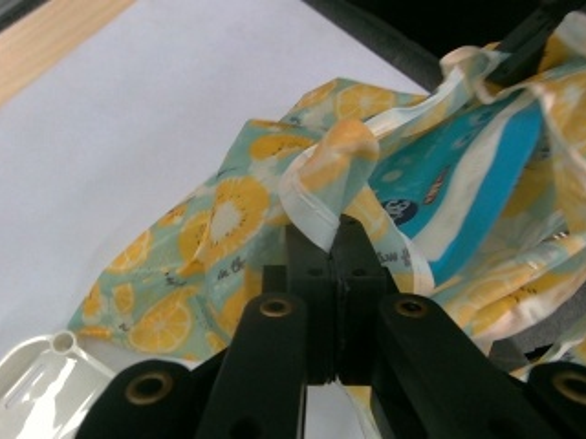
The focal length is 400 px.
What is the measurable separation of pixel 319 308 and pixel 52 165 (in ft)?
1.107

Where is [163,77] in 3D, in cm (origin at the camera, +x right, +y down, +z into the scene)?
(-12.9, -14.2, 39.3)

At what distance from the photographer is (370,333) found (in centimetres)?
8.1

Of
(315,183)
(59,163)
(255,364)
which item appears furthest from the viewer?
(59,163)

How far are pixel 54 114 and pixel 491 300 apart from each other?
1.229 ft

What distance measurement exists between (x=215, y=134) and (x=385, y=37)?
1.134m

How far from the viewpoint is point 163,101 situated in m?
0.385

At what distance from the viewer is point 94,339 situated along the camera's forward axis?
30.2 centimetres

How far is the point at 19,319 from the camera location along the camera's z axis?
29.5cm

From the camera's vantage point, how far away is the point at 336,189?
0.366 feet

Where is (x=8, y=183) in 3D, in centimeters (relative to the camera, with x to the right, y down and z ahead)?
(-23.7, -3.0, 32.2)

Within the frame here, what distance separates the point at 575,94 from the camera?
0.167m

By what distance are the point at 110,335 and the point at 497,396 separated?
298mm

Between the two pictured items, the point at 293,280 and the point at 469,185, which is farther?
the point at 469,185

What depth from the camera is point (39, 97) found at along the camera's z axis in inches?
13.84

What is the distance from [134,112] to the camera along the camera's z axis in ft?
1.223

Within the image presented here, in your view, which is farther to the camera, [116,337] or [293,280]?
[116,337]
